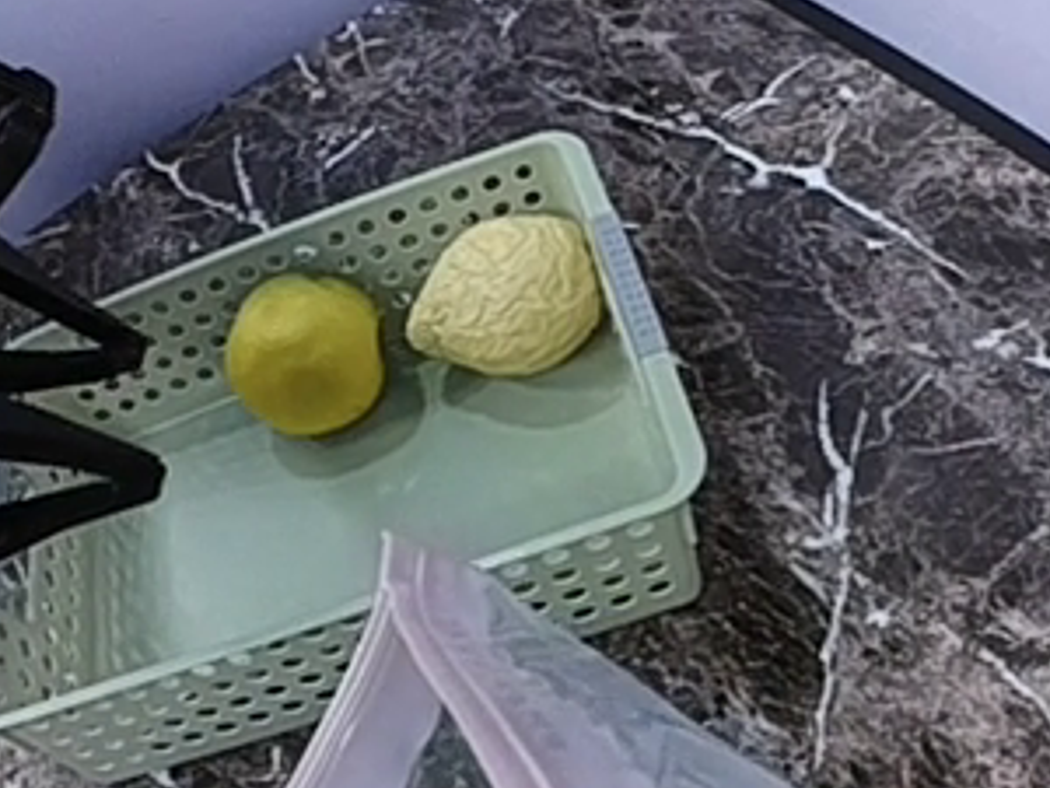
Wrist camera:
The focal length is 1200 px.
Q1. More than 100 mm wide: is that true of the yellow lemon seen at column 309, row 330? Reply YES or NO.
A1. NO

